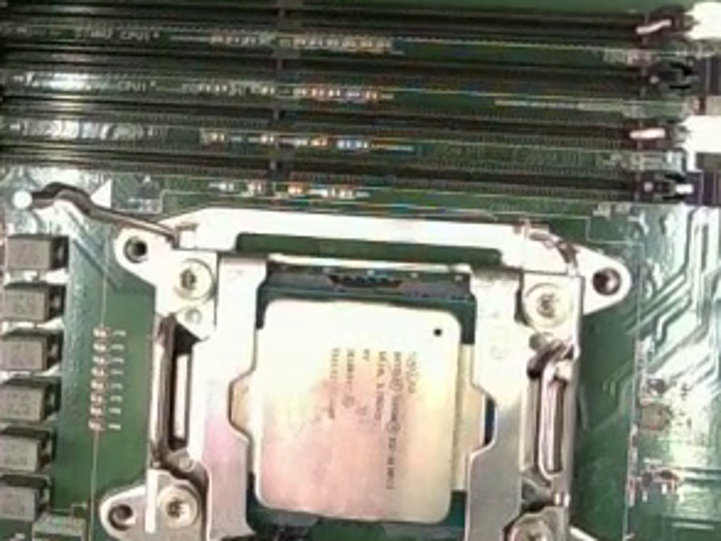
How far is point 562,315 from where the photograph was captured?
19.9cm

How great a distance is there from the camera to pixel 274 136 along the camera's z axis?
0.649ft

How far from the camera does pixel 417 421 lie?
0.198 m

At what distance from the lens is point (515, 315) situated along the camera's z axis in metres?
0.198

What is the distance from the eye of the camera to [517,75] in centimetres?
19.9

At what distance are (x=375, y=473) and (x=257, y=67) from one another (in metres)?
0.084

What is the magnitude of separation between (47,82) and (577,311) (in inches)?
4.54

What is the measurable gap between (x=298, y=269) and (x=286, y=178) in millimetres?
19

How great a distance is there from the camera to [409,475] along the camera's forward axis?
0.653 ft

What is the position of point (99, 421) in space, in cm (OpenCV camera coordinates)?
(-5.4, 3.2, 20.2)

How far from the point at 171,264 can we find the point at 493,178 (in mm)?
67

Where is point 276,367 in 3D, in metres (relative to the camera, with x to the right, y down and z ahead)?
(-0.017, 0.019, 0.196)

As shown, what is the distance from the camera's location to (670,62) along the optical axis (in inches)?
7.65

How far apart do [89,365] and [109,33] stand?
0.229ft

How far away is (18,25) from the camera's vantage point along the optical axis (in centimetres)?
19.2

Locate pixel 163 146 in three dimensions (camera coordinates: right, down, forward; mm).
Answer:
(-40, -25, 197)

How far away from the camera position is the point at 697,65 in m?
0.188
